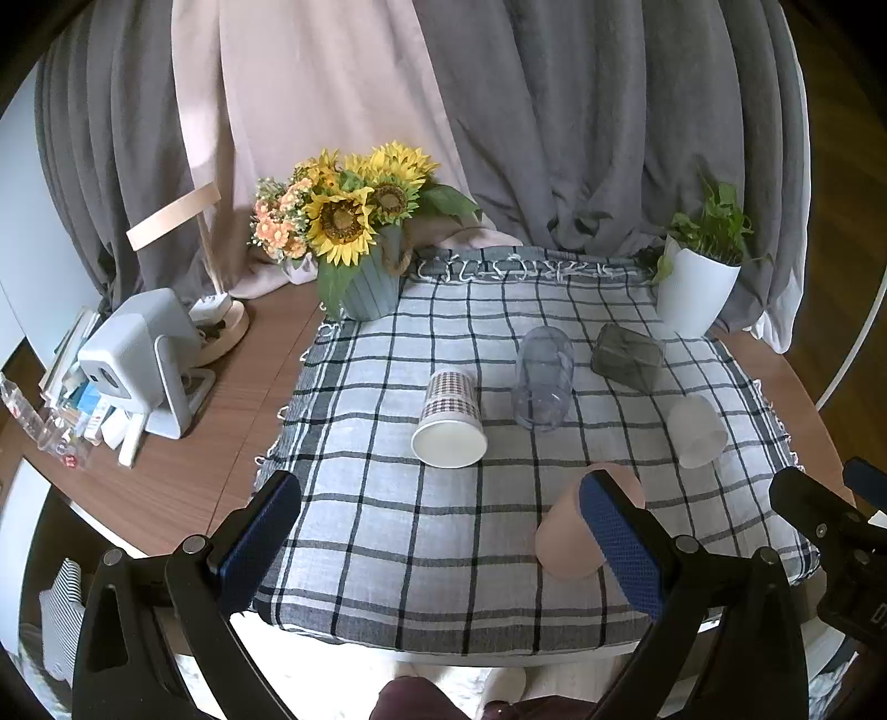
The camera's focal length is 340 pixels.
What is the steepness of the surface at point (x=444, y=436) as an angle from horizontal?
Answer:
About 82°.
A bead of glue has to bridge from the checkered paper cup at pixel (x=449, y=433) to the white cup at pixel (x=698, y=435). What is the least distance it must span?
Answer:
About 21 cm.
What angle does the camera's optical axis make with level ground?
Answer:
About 42°.
